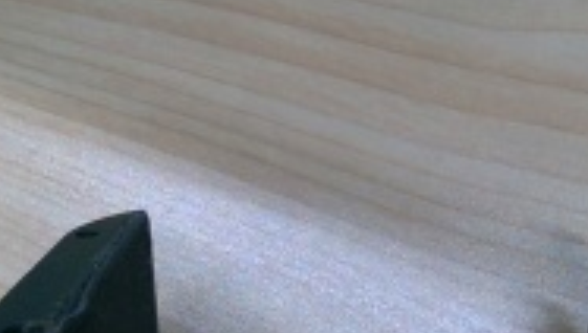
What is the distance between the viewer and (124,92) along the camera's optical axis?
133 mm

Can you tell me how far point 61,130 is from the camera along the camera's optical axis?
12.9cm

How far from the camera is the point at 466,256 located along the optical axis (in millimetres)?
112

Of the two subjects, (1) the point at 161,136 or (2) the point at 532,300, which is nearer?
(2) the point at 532,300

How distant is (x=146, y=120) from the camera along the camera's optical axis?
0.129m

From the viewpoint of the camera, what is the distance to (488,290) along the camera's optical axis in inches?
4.25

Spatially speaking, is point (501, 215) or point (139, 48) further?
point (139, 48)

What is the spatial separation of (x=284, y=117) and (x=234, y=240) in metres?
0.027

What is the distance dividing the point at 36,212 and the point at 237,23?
0.179 feet

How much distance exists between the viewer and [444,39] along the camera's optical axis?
13.9 cm

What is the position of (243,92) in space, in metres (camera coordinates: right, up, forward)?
(-0.009, 0.014, 0.132)

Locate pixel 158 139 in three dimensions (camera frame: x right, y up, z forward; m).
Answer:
(-0.024, 0.005, 0.127)

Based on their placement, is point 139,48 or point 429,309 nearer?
point 429,309

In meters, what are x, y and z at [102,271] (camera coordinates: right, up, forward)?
(-0.021, -0.012, 0.076)

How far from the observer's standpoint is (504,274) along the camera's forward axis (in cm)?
10.9

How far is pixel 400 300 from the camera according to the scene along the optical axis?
10.8cm

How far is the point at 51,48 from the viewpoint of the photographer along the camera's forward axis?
14.0 centimetres

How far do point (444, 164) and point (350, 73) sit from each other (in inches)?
1.05

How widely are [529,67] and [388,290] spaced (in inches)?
2.20

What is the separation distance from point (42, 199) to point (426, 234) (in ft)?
0.218

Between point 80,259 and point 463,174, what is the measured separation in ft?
0.229
